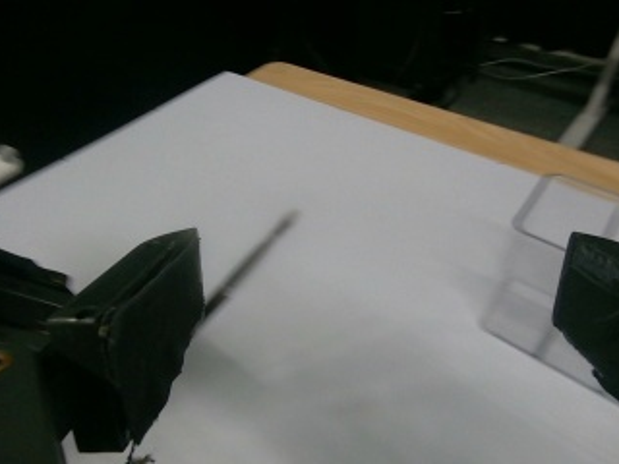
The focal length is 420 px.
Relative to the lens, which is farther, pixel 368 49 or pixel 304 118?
pixel 368 49

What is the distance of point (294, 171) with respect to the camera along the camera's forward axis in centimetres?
43.2

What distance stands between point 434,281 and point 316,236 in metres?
0.11

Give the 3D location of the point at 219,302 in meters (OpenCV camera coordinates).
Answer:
(-0.068, 0.054, 0.327)

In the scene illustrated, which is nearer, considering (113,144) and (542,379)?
(542,379)

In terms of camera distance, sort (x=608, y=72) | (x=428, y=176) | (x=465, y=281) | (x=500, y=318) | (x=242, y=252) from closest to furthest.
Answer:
1. (x=500, y=318)
2. (x=465, y=281)
3. (x=242, y=252)
4. (x=428, y=176)
5. (x=608, y=72)

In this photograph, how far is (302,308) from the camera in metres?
0.32

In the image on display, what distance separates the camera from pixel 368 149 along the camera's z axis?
1.474ft

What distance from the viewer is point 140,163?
46.3cm

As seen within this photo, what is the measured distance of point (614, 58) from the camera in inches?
52.26

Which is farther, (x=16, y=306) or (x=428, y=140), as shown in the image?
(x=428, y=140)

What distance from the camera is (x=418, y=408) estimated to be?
0.845 ft

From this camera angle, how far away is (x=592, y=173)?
42.6cm

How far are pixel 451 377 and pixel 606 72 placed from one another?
5.184 feet

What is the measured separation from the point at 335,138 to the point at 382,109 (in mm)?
113

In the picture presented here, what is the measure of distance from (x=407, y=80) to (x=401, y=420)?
1524mm

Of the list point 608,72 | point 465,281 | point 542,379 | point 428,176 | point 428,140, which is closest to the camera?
point 542,379

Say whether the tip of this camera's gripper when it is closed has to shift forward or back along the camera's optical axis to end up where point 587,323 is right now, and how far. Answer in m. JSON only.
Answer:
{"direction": "back", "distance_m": 0.036}

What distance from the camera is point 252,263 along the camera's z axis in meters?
0.35

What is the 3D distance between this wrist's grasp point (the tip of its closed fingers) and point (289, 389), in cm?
19.1

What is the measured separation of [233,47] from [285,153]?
1025 millimetres

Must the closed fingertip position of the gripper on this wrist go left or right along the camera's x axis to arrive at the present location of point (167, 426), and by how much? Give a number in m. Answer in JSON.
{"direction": "left", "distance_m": 0.104}

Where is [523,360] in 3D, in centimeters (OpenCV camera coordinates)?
(14.3, 8.6, 27.1)

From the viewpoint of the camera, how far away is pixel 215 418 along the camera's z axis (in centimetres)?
26.6

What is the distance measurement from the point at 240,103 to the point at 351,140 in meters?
0.16

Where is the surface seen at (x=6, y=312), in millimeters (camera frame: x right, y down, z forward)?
(-141, 37, 204)

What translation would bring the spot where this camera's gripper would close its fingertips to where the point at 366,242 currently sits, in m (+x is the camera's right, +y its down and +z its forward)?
(0.033, 0.003, 0.245)
